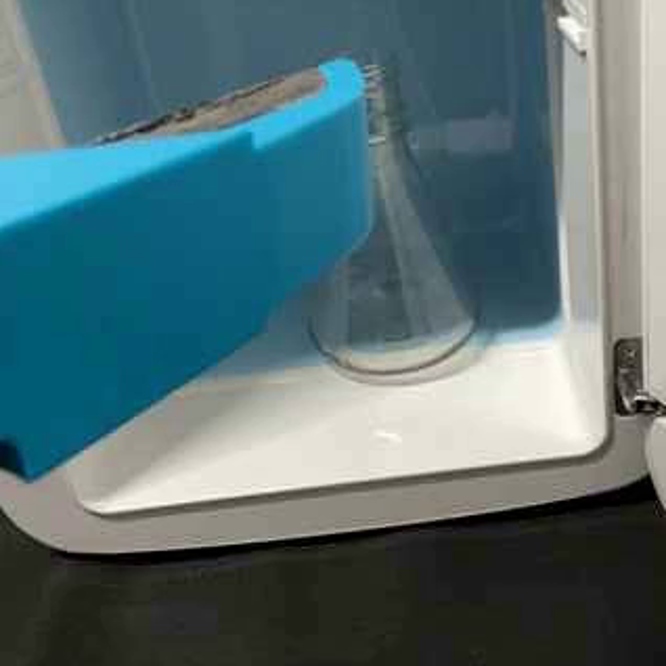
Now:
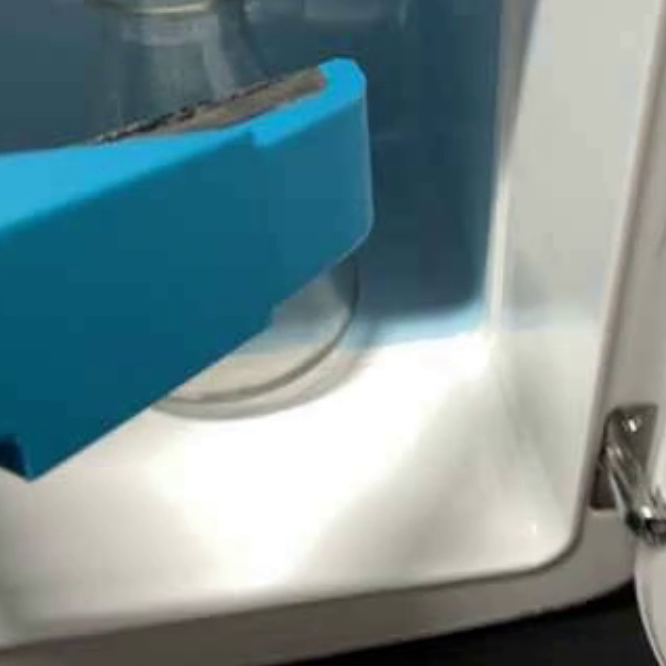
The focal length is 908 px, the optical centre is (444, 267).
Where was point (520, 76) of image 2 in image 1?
[561, 163]
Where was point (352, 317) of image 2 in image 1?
[477, 327]
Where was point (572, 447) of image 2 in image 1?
[599, 371]
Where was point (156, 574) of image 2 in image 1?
[363, 459]
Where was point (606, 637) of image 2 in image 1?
[641, 511]
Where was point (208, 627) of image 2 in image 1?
[393, 487]
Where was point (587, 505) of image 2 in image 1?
[613, 412]
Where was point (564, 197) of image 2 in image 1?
[581, 224]
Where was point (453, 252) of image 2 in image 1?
[545, 289]
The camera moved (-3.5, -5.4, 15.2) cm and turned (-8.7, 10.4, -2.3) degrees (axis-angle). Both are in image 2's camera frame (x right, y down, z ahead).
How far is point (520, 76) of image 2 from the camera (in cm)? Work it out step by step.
Same point in image 1: (561, 163)
Lens distortion: small
Corrected for the turn = (561, 163) rotated by (8.7, -10.4, 2.3) degrees = (403, 22)
Shift in x = 403 - 520 = -117 px
Pixels from centre = 403 - 444 = -41 px
Depth = (focal length * move right - pixels from centre * move ahead) / shift = (908 * (-3.5) - (-41) * 15.2) / (-117) = (-3178 - (-623.2)) / (-117) = -2554.8 / (-117) = 21.8 cm
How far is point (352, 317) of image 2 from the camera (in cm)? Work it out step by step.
Same point in image 1: (477, 327)
Lens distortion: small
Corrected for the turn = (477, 327) rotated by (8.7, -10.4, 2.3) degrees = (311, 186)
Shift in y = 186 - 317 = -131 px
Pixels from centre = 186 - 267 = -81 px
Depth = (focal length * move down - pixels from centre * move ahead) / shift = (908 * (-5.4) - (-81) * 15.2) / (-131) = (-4903.2 - (-1231.2)) / (-131) = -3672 / (-131) = 28.0 cm
